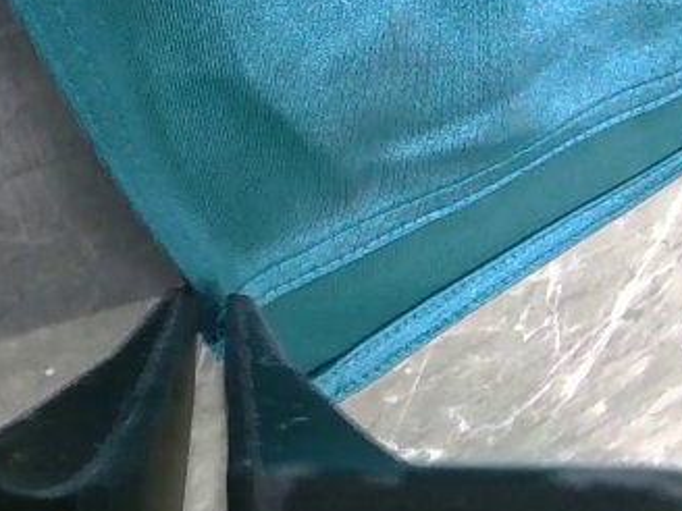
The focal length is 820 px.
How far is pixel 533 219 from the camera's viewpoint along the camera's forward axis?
19.4 centimetres

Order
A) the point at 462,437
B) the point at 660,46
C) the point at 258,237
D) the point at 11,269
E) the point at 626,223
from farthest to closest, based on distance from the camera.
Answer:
the point at 462,437
the point at 626,223
the point at 660,46
the point at 258,237
the point at 11,269

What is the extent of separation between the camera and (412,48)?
5.89 inches

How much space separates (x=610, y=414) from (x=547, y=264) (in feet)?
0.304

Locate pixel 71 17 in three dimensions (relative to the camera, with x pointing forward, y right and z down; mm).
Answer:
(116, -40, -35)

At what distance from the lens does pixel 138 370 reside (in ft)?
0.330

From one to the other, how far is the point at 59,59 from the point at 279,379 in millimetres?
59

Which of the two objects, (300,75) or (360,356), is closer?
(300,75)

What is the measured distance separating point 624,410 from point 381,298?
0.138 metres

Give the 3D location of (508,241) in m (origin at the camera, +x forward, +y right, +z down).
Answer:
(0.195, 0.038, -0.003)

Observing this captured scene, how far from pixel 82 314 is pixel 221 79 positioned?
0.170 ft

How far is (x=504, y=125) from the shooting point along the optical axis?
0.564 ft

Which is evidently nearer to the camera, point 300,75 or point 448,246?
point 300,75

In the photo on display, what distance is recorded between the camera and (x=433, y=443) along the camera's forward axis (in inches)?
9.37

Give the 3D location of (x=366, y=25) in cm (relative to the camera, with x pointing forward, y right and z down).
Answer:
(14.2, 0.4, -4.0)

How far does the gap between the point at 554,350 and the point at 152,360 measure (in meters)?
0.159

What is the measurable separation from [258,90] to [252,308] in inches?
1.48

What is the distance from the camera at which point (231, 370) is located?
0.104 metres

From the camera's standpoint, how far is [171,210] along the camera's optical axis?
14.4 centimetres

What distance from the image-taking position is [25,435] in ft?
0.260

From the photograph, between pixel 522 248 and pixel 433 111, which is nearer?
pixel 433 111

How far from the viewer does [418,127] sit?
161 mm

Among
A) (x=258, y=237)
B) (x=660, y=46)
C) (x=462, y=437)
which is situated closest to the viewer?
(x=258, y=237)
